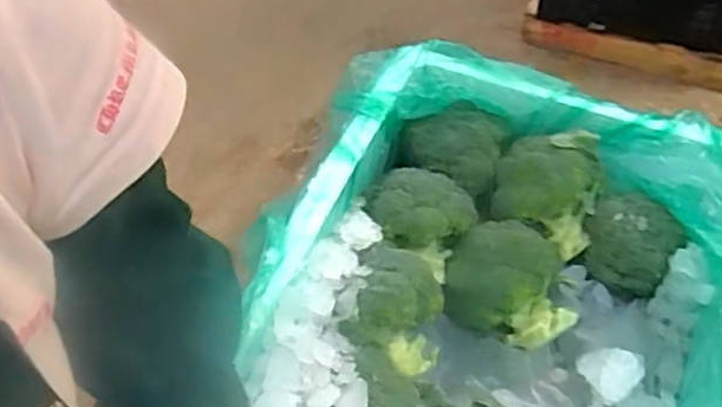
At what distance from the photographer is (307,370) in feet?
1.82

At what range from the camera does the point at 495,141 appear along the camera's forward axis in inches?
30.68

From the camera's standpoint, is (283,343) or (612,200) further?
(612,200)

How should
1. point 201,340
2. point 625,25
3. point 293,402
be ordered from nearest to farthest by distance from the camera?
point 201,340 < point 293,402 < point 625,25

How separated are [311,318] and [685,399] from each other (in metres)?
0.35

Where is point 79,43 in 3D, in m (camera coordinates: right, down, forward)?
(-0.096, -0.055, 0.262)

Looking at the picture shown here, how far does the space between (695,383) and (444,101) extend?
362mm

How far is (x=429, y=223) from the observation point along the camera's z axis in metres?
0.70

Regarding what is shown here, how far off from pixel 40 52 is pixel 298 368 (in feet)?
1.17

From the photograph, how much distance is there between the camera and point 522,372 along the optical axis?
2.394 feet

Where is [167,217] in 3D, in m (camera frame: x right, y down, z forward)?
(-0.102, 0.008, 0.398)

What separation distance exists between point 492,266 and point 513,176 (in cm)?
12.2

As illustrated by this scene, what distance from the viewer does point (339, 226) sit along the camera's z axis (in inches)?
26.06

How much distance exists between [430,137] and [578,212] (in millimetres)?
173

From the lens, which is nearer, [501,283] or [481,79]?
[501,283]

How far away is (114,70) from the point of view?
0.28m

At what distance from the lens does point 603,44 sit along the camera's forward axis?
2006 mm

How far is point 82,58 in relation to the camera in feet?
0.87

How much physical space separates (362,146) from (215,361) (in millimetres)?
335

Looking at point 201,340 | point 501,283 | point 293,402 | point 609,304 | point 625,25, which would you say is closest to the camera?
point 201,340

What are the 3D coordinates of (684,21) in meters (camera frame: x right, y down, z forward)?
(0.826, -0.460, 1.859)

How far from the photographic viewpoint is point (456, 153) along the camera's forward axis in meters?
0.77
